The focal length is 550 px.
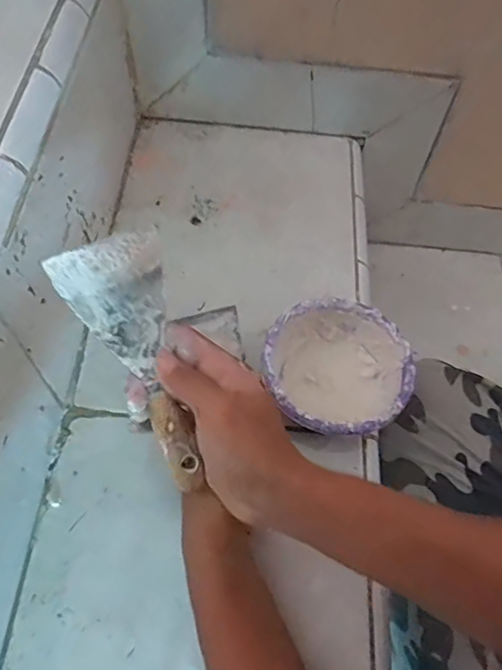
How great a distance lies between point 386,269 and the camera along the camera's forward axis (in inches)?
32.47

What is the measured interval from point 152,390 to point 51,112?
24.4cm

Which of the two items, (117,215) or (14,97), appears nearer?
(14,97)

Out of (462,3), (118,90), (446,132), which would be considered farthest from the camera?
(446,132)

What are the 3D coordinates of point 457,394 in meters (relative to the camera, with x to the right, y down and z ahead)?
(0.205, 0.059, 0.536)

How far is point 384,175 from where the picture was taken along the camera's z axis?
2.488 ft

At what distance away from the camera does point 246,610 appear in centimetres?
37.6

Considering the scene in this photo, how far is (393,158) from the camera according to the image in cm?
73.2

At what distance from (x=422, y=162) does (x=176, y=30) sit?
35.5cm

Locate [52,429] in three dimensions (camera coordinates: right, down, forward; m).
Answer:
(-0.167, 0.080, 0.463)

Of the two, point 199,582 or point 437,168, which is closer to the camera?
point 199,582

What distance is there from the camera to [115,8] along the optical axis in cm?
58.3

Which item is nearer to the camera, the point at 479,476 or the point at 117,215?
the point at 479,476

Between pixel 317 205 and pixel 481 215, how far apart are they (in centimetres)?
31.1

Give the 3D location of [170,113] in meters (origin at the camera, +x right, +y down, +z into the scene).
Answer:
(-0.098, -0.272, 0.681)

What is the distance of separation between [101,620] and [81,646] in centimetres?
2.0

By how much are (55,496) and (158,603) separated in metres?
0.12

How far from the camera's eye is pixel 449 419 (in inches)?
20.58

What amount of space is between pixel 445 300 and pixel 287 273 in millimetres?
348

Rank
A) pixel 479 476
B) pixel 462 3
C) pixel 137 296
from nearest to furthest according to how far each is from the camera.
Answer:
pixel 137 296 < pixel 479 476 < pixel 462 3

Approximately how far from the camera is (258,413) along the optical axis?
32.2 centimetres

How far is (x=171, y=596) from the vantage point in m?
0.41

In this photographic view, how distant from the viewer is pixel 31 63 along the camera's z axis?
437 millimetres
